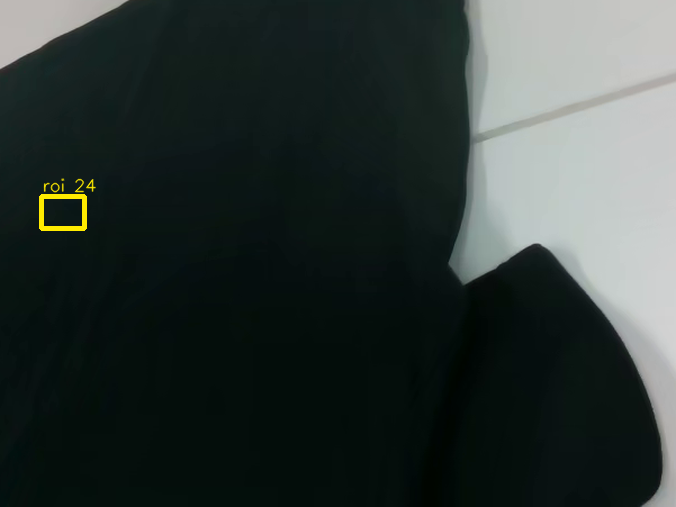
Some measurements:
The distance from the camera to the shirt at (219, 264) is three hundred fifty-one millimetres.
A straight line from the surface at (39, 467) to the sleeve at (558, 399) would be two hundred forty-two millimetres long.
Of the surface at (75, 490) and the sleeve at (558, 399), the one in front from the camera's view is the sleeve at (558, 399).
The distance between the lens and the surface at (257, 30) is four hundred eighty-seven millimetres.
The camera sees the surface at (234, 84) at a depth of four hundred fifty-six millimetres.
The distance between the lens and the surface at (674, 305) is two hundred thirty-three millimetres.
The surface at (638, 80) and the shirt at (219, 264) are two hundred fourteen millimetres apart.
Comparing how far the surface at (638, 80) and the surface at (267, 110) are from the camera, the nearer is the surface at (638, 80).
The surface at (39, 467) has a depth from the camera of three hundred twenty-six millimetres.
